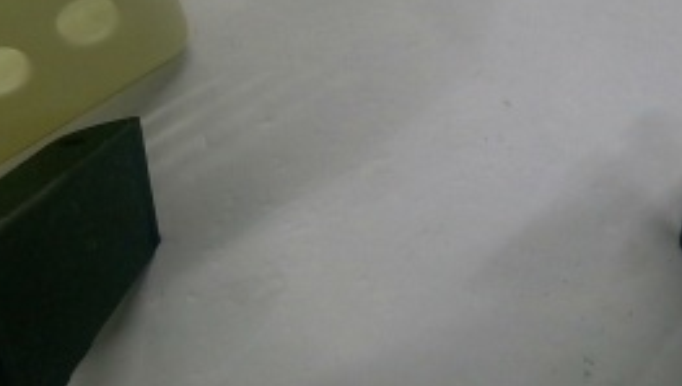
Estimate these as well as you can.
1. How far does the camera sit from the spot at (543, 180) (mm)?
approx. 99 mm
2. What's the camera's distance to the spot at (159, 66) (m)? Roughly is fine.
approx. 0.11 m
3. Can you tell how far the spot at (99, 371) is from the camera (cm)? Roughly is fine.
approx. 9 cm
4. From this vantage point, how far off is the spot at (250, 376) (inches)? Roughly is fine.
approx. 4 in
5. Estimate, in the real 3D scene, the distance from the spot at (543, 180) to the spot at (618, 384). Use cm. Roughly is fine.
approx. 4 cm
